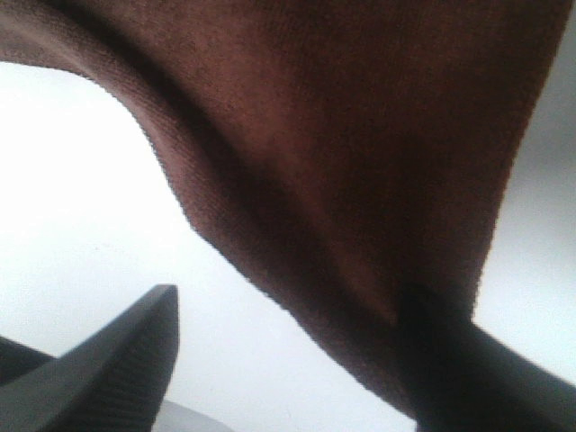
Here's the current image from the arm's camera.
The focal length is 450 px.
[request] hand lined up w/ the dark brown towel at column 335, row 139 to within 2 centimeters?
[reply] No.
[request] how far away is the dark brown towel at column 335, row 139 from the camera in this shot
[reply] 12.2 centimeters.
